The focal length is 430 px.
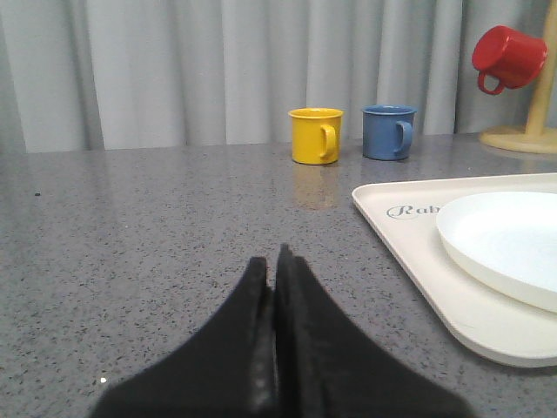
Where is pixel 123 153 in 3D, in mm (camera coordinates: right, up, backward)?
(-250, 58, -687)

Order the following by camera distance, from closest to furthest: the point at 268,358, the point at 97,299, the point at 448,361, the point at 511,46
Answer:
1. the point at 268,358
2. the point at 448,361
3. the point at 97,299
4. the point at 511,46

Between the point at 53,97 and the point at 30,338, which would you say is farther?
the point at 53,97

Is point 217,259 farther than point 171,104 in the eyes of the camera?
No

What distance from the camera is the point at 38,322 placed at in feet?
0.88

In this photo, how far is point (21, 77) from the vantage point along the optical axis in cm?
65.1

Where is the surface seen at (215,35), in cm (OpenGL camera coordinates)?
(-10.1, 24.3, -67.5)

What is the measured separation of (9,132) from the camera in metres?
0.69

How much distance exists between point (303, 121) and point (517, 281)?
0.36m

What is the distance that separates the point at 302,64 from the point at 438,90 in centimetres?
23.9

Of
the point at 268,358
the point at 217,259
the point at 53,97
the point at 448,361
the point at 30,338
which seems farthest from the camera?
the point at 53,97

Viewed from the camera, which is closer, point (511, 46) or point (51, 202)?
point (51, 202)

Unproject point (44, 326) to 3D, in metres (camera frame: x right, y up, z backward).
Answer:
(-0.144, -0.085, -0.265)

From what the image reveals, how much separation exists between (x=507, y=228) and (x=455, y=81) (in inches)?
17.27

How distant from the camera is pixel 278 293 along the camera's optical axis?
114 millimetres

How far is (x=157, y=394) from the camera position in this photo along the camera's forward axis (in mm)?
56

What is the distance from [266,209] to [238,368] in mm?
376

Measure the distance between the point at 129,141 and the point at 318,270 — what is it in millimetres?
491

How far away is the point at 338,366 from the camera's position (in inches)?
2.60

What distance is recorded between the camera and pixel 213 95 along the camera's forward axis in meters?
0.71

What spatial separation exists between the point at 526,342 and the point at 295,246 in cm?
17.6

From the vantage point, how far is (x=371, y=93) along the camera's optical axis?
29.57 inches

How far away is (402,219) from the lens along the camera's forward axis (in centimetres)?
40.0
